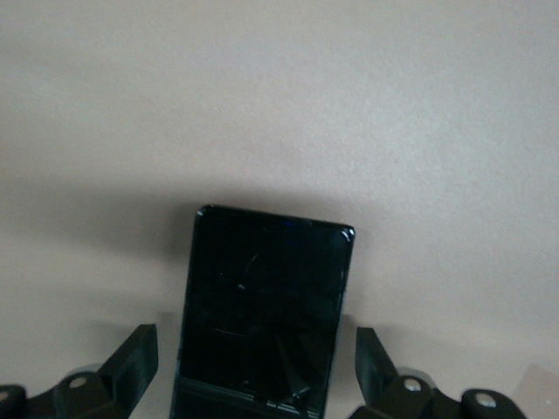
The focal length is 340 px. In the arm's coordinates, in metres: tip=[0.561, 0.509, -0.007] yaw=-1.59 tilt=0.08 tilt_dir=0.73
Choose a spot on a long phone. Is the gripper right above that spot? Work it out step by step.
Long phone: at (262, 313)
Going straight down, the gripper lands at: (259, 333)
Offset right in the image ≈ 0.003 m
Offset up in the image ≈ 0.013 m
Image right, in the arm's axes = (cos(yaw), sin(yaw)) = (cos(-1.59), sin(-1.59)) = (-0.019, -1.000)
Image up, in the arm's axes = (-sin(yaw), cos(yaw)) = (1.000, -0.019)
Move = offset right × image right + offset up × image up = 0.003 × (-0.019, -1.000) + 0.013 × (1.000, -0.019) = (0.013, -0.003) m
Target = tip + move = (0.561, 0.509) + (0.013, -0.003) = (0.574, 0.506) m
Length of the move = √(0.013² + (-0.003)²) = 0.013 m
Lined up (within 0.02 m)? 0.013 < 0.02, so yes
